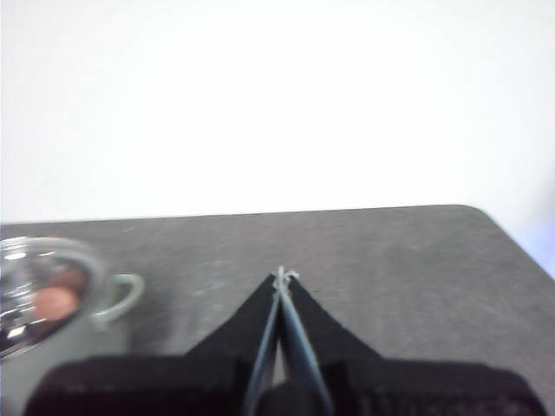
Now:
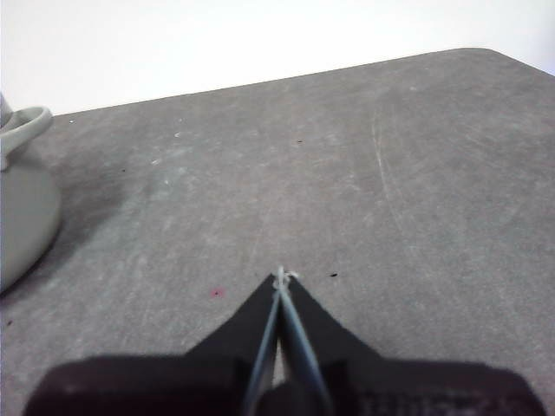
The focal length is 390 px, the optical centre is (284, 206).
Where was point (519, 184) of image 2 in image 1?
hidden
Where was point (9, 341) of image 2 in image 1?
out of view
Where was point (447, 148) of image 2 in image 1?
[438, 324]
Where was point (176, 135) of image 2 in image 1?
[217, 264]
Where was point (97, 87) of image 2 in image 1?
[154, 201]
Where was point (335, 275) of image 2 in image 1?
out of view
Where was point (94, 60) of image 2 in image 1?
[156, 181]
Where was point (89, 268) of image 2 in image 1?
hidden
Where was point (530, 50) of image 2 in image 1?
[521, 212]
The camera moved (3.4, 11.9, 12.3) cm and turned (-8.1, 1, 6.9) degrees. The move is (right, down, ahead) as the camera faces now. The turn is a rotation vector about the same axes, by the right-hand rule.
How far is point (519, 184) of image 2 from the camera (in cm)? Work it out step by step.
Match in image 1: hidden, so can't triangulate
Depth ≈ 35.0 cm
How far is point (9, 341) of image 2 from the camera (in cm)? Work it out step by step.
Match in image 1: out of view, so can't triangulate
Depth ≈ 27.8 cm
